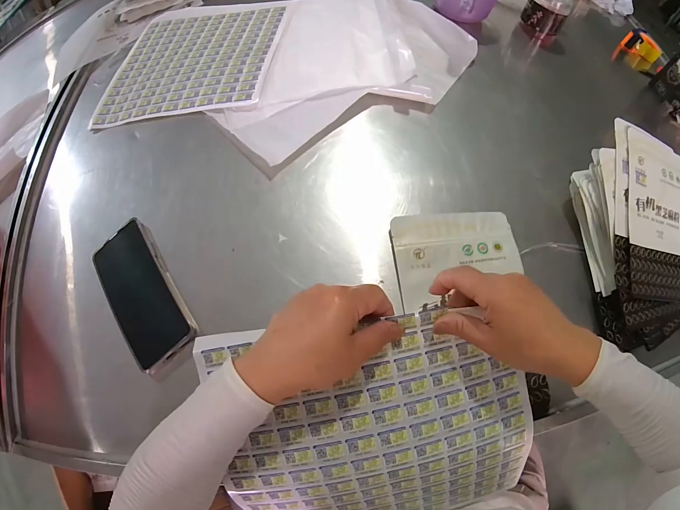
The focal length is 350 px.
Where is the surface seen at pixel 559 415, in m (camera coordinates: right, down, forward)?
(0.219, 0.162, 0.276)

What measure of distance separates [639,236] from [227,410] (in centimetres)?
46.5

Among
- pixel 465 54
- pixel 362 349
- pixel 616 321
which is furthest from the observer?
pixel 465 54

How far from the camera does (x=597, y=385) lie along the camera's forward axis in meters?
0.193

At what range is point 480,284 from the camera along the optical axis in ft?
0.785

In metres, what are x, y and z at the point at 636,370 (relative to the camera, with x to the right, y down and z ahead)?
(0.226, 0.086, 0.186)

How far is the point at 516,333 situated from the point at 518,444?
140 mm

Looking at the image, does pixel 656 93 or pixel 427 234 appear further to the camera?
pixel 656 93

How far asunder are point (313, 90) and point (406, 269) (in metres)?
0.263

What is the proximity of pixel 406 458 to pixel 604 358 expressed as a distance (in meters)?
0.185

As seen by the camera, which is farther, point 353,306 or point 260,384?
point 353,306

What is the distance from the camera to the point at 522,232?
0.363 metres

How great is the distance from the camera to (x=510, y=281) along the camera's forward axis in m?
0.236

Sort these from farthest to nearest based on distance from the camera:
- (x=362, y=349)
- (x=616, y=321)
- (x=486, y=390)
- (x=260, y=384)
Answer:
(x=616, y=321) → (x=486, y=390) → (x=362, y=349) → (x=260, y=384)

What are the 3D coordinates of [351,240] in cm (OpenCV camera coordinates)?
(1.2, -1.5, 35.4)

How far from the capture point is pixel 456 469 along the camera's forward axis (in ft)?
0.878

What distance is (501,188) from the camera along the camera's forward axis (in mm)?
386

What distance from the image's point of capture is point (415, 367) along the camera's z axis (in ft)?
0.928

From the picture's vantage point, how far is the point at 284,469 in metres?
0.258

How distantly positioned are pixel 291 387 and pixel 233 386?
0.040 metres

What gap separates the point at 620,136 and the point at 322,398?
44.7 centimetres

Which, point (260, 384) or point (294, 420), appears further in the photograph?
point (294, 420)

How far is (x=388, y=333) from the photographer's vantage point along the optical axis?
10.65 inches
